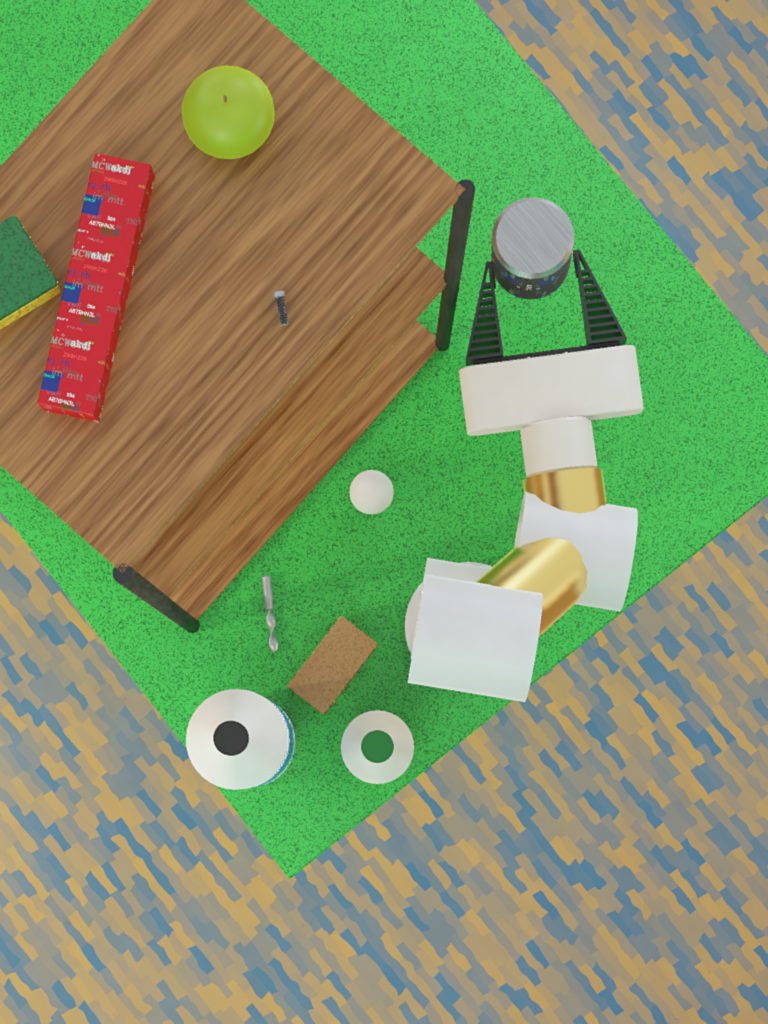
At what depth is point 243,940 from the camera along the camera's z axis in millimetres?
3065

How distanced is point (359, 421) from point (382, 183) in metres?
0.633

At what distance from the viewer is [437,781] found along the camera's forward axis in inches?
121.56

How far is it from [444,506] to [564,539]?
0.861 ft

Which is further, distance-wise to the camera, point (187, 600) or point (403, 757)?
point (187, 600)

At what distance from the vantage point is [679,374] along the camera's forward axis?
2.351 meters

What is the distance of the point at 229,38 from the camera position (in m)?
1.732

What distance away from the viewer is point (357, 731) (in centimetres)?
217.5

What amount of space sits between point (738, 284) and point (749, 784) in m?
0.665

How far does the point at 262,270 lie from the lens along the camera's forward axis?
67.48 inches

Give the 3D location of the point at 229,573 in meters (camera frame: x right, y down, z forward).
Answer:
(-0.152, 0.060, 2.319)

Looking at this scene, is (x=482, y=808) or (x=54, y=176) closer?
(x=54, y=176)

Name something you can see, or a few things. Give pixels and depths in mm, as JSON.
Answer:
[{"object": "box", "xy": [96, 288], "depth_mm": 1675}]

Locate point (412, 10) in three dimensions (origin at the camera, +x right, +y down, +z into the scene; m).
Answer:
(0.029, -0.508, 2.390)

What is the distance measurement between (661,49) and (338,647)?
1250mm

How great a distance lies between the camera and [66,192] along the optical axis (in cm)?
172.0

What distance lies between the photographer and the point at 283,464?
6.611 ft

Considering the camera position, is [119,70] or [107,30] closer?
[119,70]
